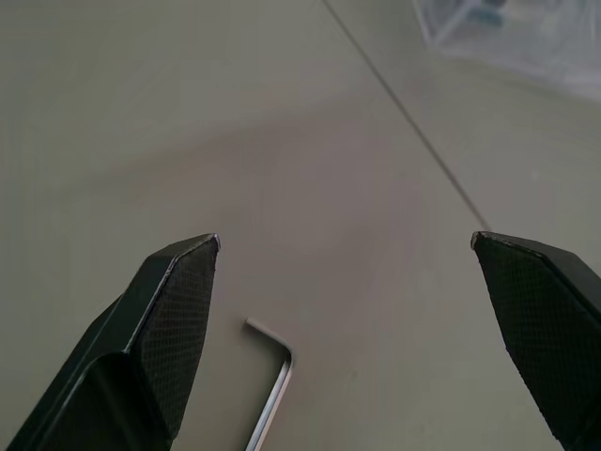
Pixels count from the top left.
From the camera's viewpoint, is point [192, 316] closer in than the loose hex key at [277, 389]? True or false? True
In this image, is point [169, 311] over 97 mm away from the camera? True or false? False
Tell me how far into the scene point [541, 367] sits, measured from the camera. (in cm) 7.3 cm, roughly.
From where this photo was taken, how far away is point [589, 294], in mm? Roughly 63 mm from the viewpoint.
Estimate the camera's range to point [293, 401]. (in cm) It's 14.8 cm away.
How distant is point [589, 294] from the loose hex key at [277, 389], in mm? 117 mm
